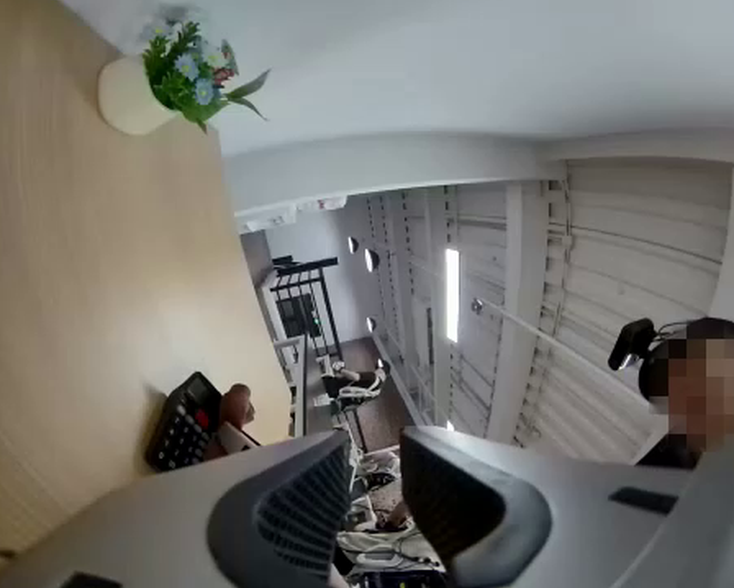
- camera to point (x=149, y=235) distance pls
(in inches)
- About 12.2 in.
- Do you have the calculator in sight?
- Yes.
